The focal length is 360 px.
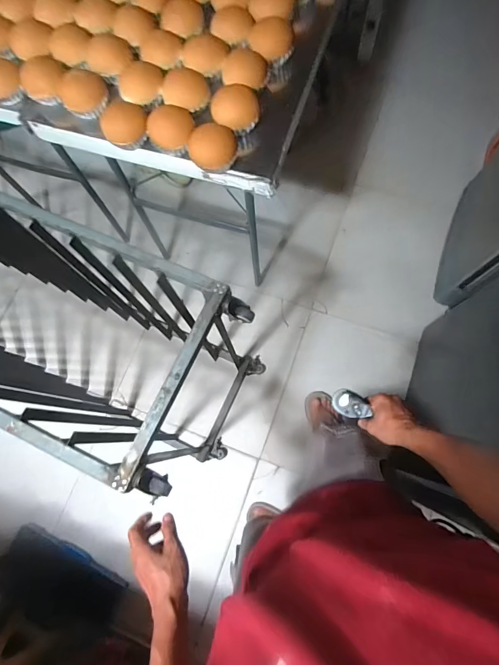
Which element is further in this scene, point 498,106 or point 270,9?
point 498,106

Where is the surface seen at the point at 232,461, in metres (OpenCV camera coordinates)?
(-0.059, 0.458, 1.265)

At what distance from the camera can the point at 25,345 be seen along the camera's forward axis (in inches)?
55.92

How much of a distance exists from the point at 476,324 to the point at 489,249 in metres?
0.249

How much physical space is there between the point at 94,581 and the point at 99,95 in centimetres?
134.1

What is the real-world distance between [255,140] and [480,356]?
1.019 meters

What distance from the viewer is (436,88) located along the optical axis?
4.828ft

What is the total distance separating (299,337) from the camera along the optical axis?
1362mm

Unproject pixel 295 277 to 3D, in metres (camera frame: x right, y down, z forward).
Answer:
(0.184, -0.220, 1.421)

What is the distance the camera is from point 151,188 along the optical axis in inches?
59.03

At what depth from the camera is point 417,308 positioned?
1317 mm

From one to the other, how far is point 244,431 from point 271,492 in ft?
0.746

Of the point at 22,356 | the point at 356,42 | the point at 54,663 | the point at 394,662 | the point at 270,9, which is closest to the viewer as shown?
the point at 394,662

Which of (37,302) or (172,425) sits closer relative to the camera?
(172,425)

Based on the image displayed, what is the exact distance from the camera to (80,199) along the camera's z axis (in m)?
1.531

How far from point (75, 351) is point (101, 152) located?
818mm

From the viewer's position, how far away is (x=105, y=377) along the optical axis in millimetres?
1381

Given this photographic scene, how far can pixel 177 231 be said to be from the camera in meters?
1.461

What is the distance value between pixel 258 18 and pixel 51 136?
0.549 metres

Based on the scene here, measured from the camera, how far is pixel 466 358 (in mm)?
1232

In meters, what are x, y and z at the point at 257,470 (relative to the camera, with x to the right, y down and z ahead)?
(0.028, 0.491, 1.272)

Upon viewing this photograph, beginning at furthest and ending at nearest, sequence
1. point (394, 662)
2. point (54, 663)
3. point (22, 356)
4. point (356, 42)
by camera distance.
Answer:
point (356, 42)
point (22, 356)
point (54, 663)
point (394, 662)

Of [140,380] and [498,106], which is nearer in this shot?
[140,380]
